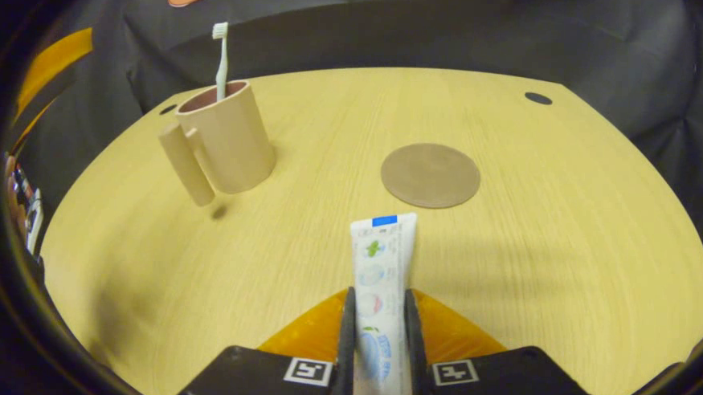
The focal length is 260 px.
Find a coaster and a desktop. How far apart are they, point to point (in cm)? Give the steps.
Coaster: at (431, 175), depth ≈ 23.4 cm
Desktop: at (561, 234), depth ≈ 17.3 cm
Gap in the image plane ≈ 11.8 cm
Depth gap = 23.4 - 17.3 = 6.1 cm
Distance = √(gap in the image plane² + depth gap²) = √(11.8² + 6.1²) = 13.3 cm
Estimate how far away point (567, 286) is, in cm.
13.7
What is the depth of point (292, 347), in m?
0.08
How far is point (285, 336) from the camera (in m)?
0.08
